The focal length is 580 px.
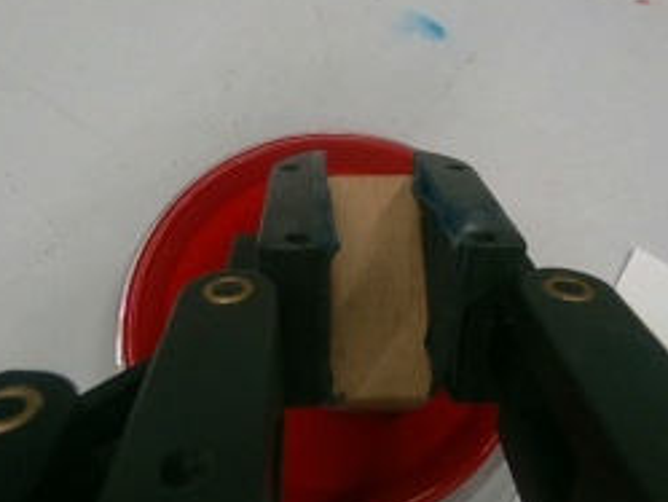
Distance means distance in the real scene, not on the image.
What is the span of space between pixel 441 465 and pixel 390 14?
11.3cm

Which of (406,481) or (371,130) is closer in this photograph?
(406,481)

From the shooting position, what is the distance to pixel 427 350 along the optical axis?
0.300ft

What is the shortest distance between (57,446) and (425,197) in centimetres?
6.3

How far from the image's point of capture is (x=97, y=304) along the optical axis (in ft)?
0.405

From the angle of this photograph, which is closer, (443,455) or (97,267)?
(443,455)

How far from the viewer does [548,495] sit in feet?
0.224

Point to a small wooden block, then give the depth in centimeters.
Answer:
(379, 285), 9.4 centimeters

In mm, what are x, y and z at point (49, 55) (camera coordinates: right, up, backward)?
(-73, 50, -148)

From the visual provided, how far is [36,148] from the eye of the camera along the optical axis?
138 millimetres

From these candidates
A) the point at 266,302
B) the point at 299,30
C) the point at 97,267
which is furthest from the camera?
the point at 299,30

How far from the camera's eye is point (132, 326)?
106 millimetres

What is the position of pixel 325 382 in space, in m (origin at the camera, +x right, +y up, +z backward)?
(-0.001, -0.019, -0.085)

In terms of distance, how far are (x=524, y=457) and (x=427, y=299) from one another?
2.8 centimetres

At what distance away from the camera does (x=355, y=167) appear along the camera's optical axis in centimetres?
11.6

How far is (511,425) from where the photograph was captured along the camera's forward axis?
81 millimetres

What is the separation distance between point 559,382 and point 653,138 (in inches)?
3.97

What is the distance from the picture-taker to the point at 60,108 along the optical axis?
0.465ft
